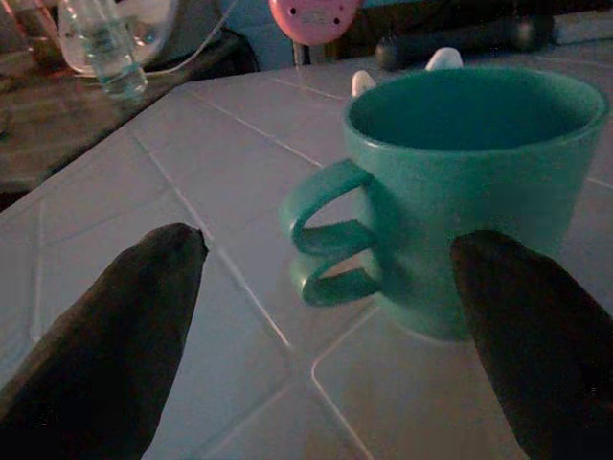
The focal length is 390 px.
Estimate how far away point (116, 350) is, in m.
0.060
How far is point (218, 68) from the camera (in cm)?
75.8
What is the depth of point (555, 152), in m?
0.099
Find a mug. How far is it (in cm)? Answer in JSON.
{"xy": [460, 181], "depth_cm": 10.4}
